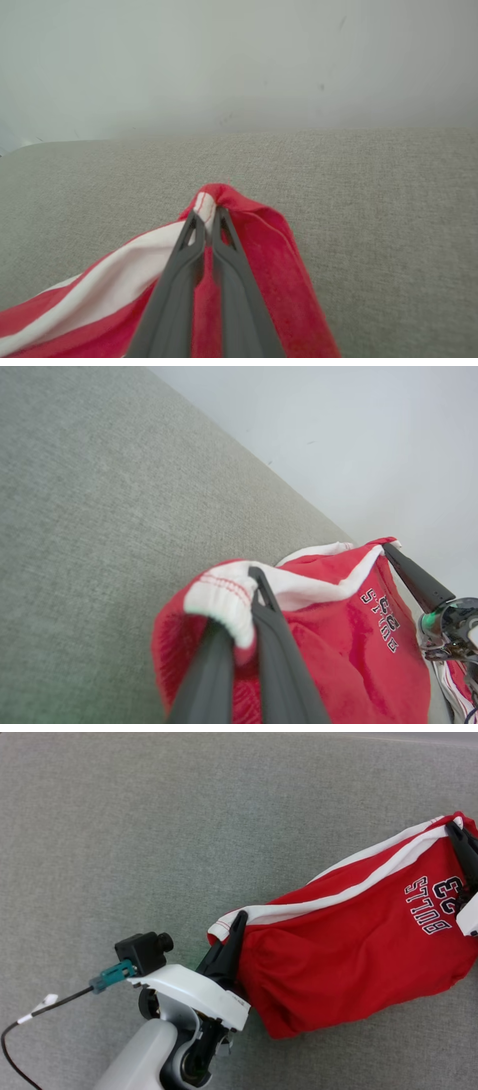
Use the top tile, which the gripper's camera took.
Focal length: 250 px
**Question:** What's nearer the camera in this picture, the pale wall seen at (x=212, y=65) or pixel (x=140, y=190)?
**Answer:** pixel (x=140, y=190)

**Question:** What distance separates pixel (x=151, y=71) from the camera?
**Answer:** 0.449 metres

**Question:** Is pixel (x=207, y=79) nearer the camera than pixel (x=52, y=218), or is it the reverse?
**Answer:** pixel (x=52, y=218)

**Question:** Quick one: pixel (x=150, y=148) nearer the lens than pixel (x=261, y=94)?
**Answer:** yes

